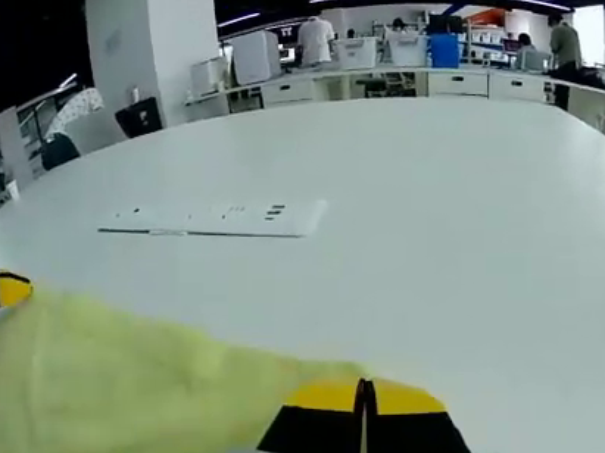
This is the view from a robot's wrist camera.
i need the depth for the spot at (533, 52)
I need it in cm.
263.1 centimeters
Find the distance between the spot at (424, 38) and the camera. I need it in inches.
65.8 inches
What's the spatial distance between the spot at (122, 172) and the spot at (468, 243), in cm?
64.8 centimeters
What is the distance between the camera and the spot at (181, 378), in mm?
138 millimeters
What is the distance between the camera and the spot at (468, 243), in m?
0.190 meters
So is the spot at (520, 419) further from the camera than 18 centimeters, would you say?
no
